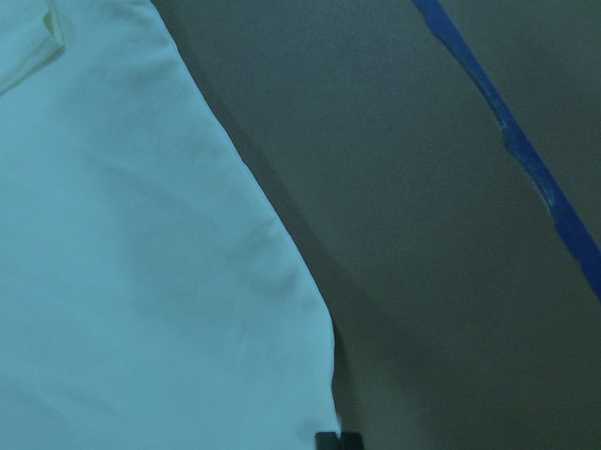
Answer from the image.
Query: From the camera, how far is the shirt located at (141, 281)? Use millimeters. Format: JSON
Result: {"result_mm": 234}
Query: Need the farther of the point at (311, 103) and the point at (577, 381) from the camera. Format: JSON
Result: {"result": "point at (311, 103)"}
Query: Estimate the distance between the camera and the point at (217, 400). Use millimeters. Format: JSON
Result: {"result_mm": 214}
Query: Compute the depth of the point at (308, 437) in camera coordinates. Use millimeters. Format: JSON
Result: {"result_mm": 192}
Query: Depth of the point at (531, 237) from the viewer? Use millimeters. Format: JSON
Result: {"result_mm": 185}
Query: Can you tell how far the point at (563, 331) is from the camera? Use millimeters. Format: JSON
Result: {"result_mm": 178}
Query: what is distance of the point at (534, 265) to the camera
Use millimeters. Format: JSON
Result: {"result_mm": 184}
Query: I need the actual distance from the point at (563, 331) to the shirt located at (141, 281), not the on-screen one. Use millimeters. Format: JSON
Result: {"result_mm": 203}
